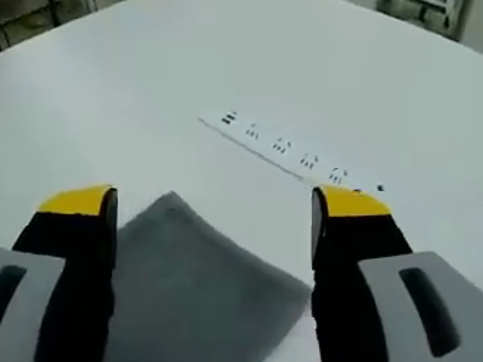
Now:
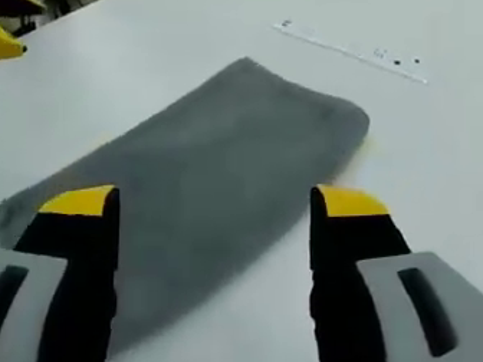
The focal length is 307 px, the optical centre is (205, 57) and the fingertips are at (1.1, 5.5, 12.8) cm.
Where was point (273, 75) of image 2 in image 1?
[204, 224]
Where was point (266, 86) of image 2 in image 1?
[196, 240]
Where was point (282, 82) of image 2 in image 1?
[214, 235]
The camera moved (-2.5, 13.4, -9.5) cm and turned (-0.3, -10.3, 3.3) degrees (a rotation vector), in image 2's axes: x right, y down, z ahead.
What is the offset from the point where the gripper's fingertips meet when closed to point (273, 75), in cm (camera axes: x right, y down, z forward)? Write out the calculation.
Match in image 1: (204, 224)
Lens distortion: too large to triangulate
Depth ≈ 35.8 cm
Right of the camera ≈ 8.2 cm
Down from the camera ≈ 2.1 cm
From the fingertips = (right, down, depth) − fingertips = (8.2, 2.1, 35.8) − (1.1, 5.5, 12.8) = (7.1, -3.4, 23.0) cm
Between the fingers? no
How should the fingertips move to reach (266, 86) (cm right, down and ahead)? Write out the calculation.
Match in image 1: (196, 240)
Lens distortion: too large to triangulate
Depth ≈ 34.9 cm
Right of the camera ≈ 7.1 cm
Down from the camera ≈ 3.4 cm
From the fingertips = (right, down, depth) − fingertips = (7.1, 3.4, 34.9) − (1.1, 5.5, 12.8) = (6.0, -2.1, 22.1) cm
Between the fingers? no
